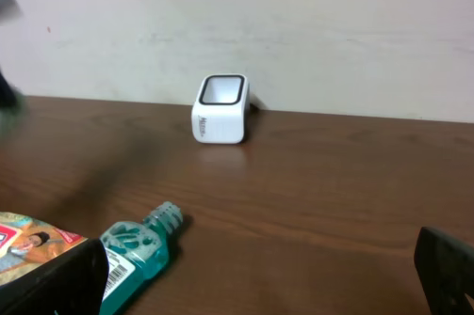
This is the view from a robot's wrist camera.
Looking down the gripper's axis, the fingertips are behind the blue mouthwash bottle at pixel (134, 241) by 14.9 cm.
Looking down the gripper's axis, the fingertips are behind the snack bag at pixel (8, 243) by 15.7 cm.
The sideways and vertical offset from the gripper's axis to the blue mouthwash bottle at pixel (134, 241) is 11.2 cm left and 12.4 cm down.
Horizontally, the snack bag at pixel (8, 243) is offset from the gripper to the left.
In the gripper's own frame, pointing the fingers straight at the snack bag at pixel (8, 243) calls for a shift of 24.0 cm left and 13.5 cm down.
